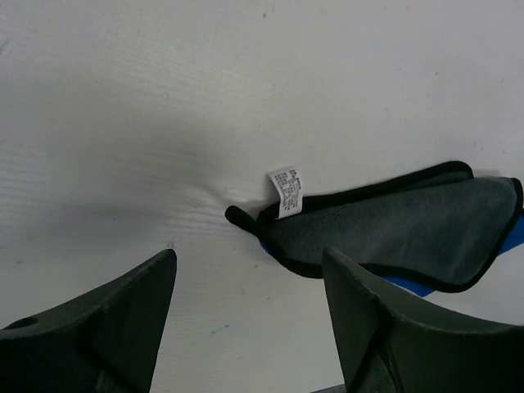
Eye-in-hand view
Tell me how much farther the gripper must advance to line up with the white care label located at (286, 180).

7 cm

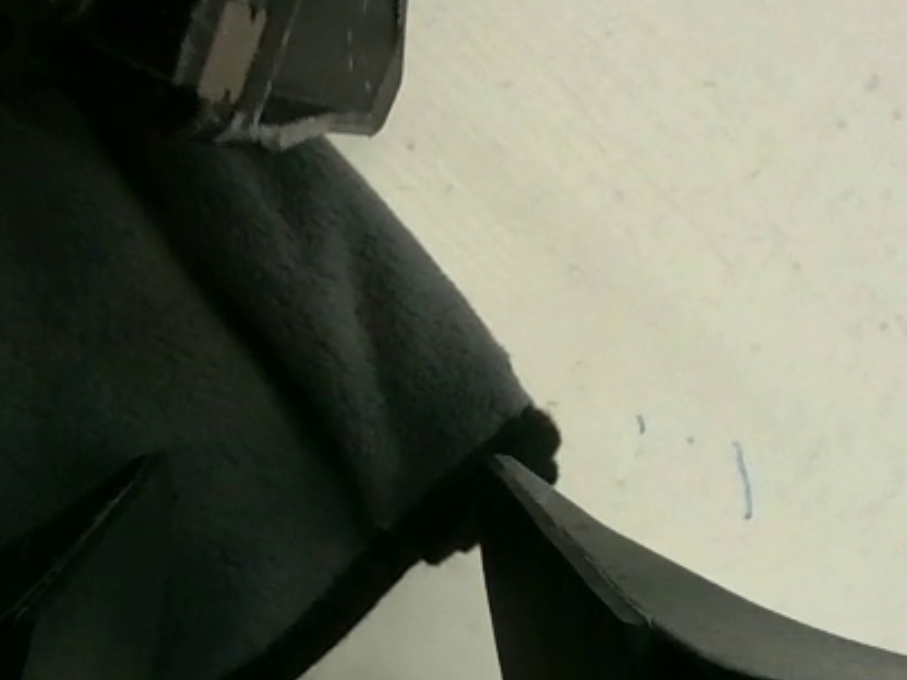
Tell me how much farther the gripper must advance to line up with the towel located at (7, 297).

2 cm

